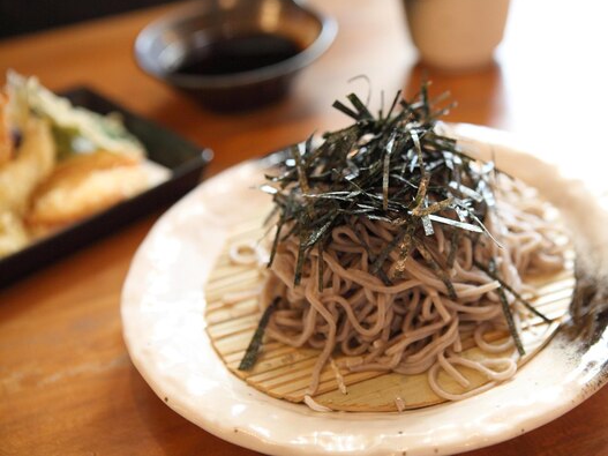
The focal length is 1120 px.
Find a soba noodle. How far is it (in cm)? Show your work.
Position in the image: (414, 294)
Edges: (267, 329), (562, 262)
Span in pixels = √((562 - 267)² + (329 - 262)²) = 303 px
Real span ≈ 13.5 cm
Distance = focal length · real span / span in pixels = 1120 · 13.5 / 303 = 49.9 cm
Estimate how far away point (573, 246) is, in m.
0.53
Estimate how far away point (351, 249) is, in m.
0.50
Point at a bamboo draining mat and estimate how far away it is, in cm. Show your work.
Position in the image: (299, 361)
Edges: (209, 330), (527, 358)
Span in pixels = √((527 - 209)² + (358 - 330)²) = 319 px
Real span ≈ 14.2 cm
Distance = focal length · real span / span in pixels = 1120 · 14.2 / 319 = 49.9 cm
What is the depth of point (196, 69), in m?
0.71
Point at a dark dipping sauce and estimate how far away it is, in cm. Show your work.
Position in the image: (239, 54)
Edges: (175, 69), (297, 44)
Span in pixels = √((297 - 175)² + (69 - 44)²) = 125 px
Real span ≈ 7.9 cm
Distance = focal length · real span / span in pixels = 1120 · 7.9 / 125 = 70.8 cm
